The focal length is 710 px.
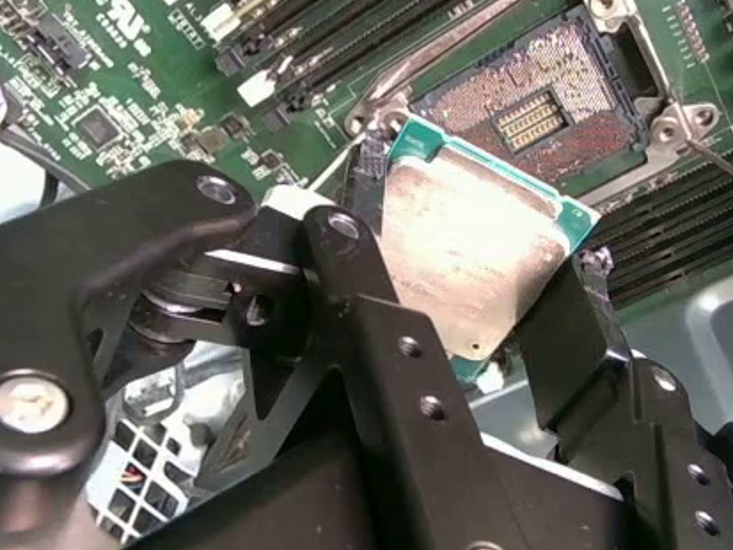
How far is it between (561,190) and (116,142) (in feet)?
0.489

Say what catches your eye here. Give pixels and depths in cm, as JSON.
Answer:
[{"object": "green circuit board", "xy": [119, 9], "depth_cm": 21.3}]

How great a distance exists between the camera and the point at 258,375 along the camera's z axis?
122 millimetres

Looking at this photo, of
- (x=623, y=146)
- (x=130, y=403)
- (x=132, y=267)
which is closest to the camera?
(x=132, y=267)

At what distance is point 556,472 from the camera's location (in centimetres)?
8.9

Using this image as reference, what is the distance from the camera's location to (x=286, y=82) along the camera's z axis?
0.214 metres

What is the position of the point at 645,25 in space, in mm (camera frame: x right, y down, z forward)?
(82, -73, 199)

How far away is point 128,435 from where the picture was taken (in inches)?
11.90

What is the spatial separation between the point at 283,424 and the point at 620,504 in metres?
0.049

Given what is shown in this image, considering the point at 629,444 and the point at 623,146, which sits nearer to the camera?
the point at 629,444

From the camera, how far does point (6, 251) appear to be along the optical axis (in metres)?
0.082

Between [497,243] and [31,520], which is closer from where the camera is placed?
[31,520]

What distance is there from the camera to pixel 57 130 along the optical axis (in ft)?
0.778

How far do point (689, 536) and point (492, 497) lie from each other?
2.7 cm

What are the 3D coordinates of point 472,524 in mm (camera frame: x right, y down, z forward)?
(10, 24, 68)

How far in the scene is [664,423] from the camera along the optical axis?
4.15 inches

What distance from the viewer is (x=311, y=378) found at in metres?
0.101
